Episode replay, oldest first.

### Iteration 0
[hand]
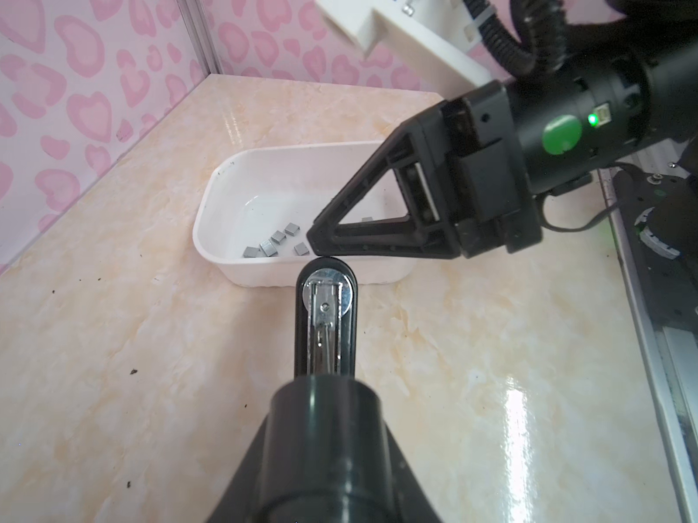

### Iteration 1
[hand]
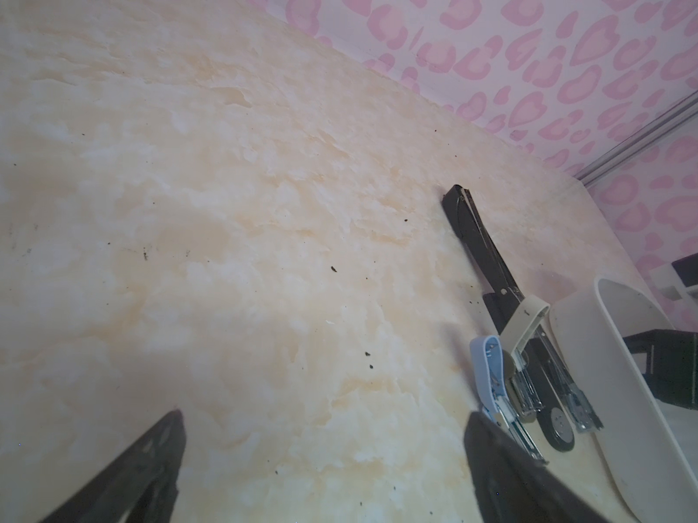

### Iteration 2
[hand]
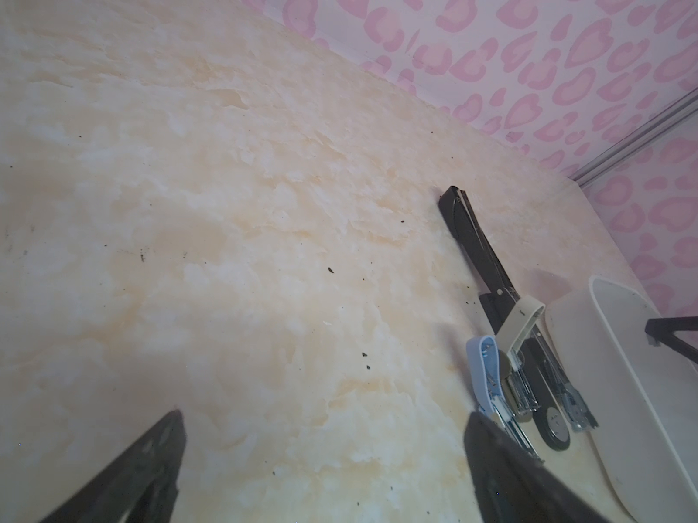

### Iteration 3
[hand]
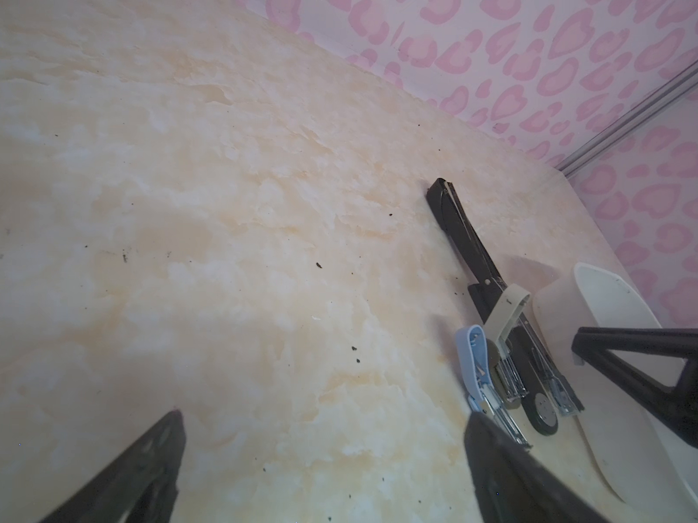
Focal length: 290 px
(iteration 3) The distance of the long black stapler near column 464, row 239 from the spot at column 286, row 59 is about 336 mm.
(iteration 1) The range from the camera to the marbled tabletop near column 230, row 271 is 214 mm.
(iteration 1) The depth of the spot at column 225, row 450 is 163 mm.
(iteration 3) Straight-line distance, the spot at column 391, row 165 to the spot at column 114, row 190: 322 mm.
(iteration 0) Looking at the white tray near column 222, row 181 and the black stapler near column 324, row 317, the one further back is the white tray.
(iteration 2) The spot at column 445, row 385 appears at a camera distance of 273 mm.
